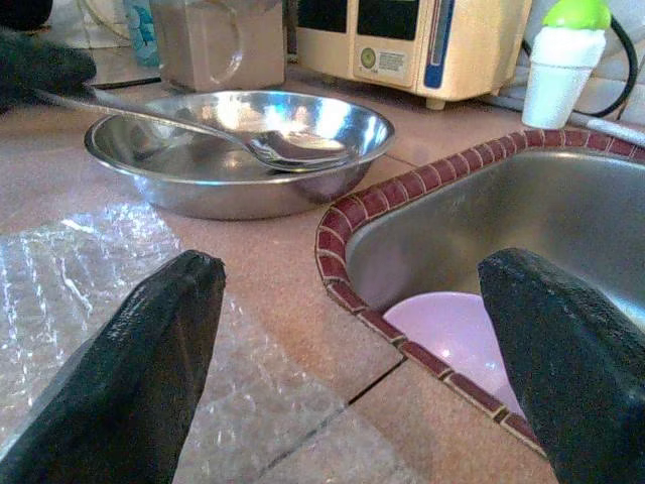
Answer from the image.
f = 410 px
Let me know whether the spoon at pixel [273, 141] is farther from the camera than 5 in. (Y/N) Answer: Y.
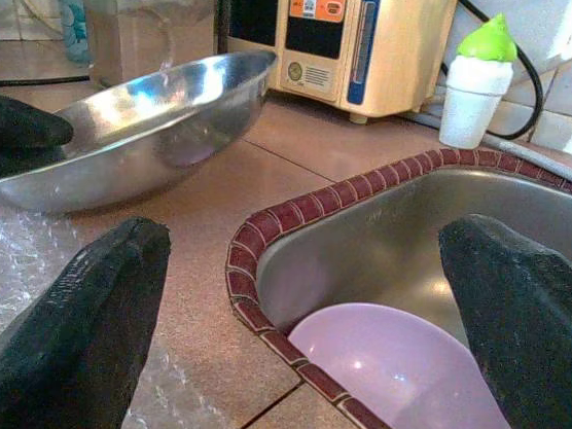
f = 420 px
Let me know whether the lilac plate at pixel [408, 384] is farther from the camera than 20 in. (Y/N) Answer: N.
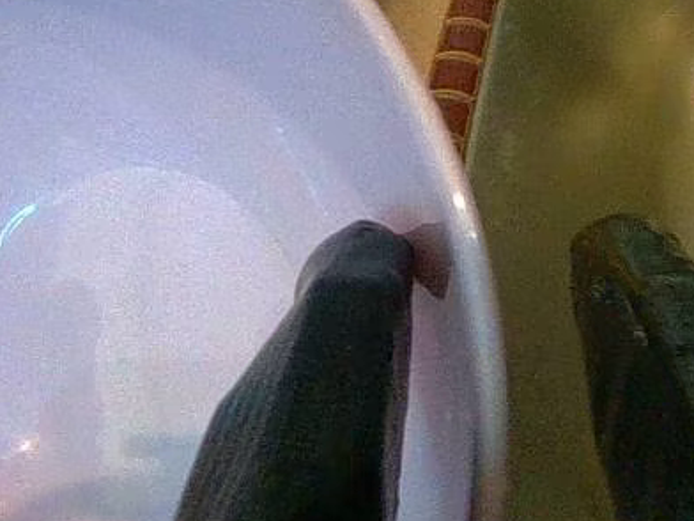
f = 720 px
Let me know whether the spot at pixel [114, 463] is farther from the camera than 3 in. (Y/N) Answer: Y.
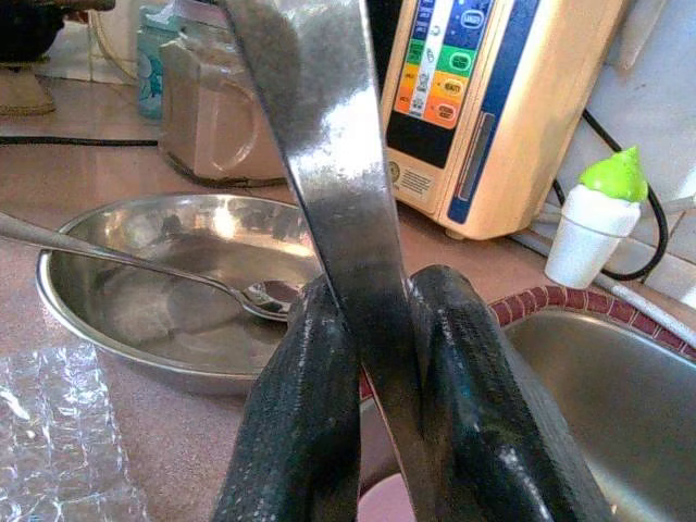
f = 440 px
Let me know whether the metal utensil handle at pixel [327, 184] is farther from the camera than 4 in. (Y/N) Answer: N.
